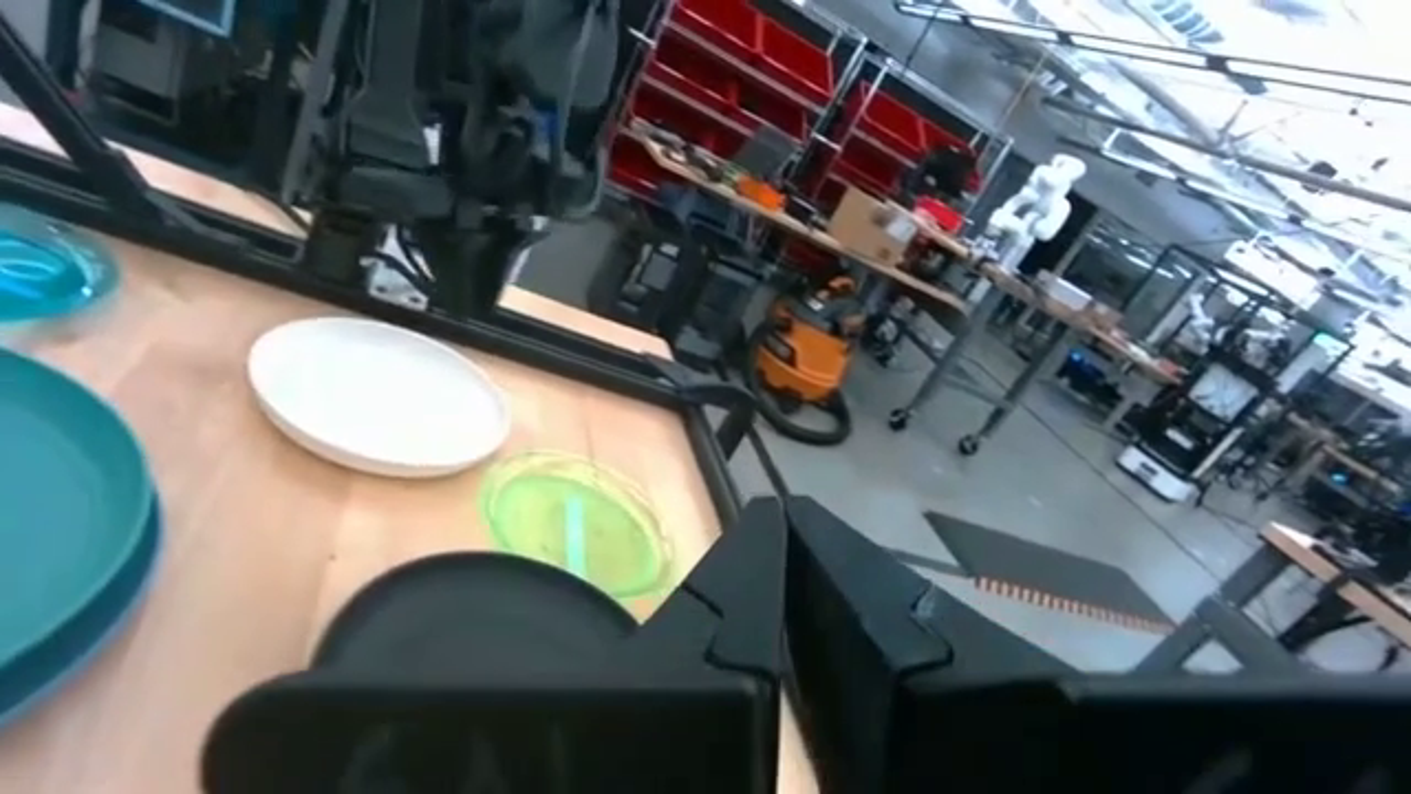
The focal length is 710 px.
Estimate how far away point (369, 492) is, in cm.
46.4
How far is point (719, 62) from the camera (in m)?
4.17
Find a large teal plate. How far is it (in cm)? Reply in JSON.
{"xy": [76, 484], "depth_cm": 33.3}
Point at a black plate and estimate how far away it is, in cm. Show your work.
Position in the image: (472, 609)
Edge pixels: (330, 623), (614, 600)
Apparent size = sqrt((614 - 330)**2 + (623 - 600)**2) = 285 px
Physical size ~ 15.9 cm
Distance = focal length * physical size / apparent size = 710 * 15.9 / 285 = 39.6 cm
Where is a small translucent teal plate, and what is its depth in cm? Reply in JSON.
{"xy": [56, 261], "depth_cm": 48.7}
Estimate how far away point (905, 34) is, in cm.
496.6
